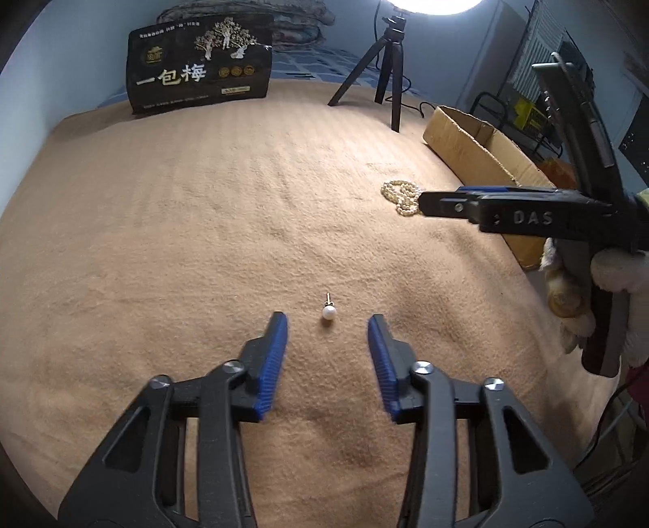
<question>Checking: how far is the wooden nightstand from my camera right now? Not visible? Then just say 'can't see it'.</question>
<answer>can't see it</answer>
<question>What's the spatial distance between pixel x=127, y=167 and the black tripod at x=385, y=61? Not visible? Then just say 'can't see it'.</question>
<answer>43 cm.</answer>
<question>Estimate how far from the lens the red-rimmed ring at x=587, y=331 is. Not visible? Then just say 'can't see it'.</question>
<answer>can't see it</answer>
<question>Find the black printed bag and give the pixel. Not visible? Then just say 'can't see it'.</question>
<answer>x=199, y=65</answer>
